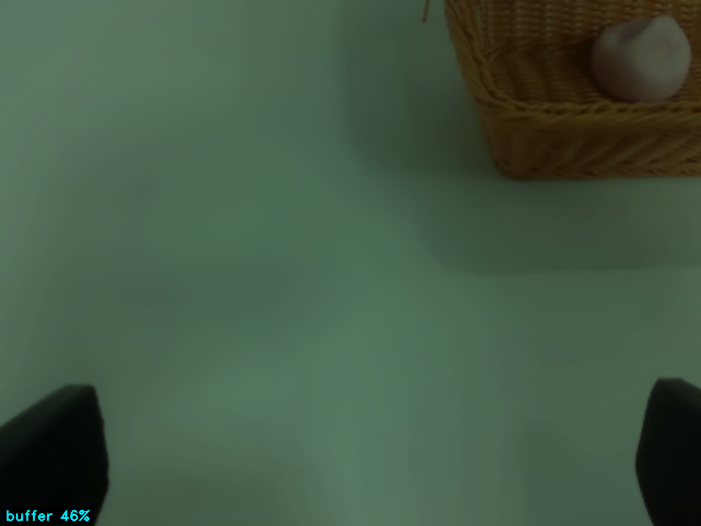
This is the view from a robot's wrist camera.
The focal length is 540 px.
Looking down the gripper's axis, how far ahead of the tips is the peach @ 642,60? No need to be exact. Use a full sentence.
Along the gripper's pointing direction, the peach @ 642,60 lies ahead of the fingertips by 36cm.
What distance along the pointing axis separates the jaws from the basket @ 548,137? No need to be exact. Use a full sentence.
The gripper's remaining advance to be level with the basket @ 548,137 is 27cm.
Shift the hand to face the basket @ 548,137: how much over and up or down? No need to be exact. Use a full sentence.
In the wrist camera view, aligning the jaws with the basket @ 548,137 takes a move of 13cm to the right and 1cm up.
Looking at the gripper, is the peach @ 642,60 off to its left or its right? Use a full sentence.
Horizontally, the peach @ 642,60 is offset from the gripper to the right.
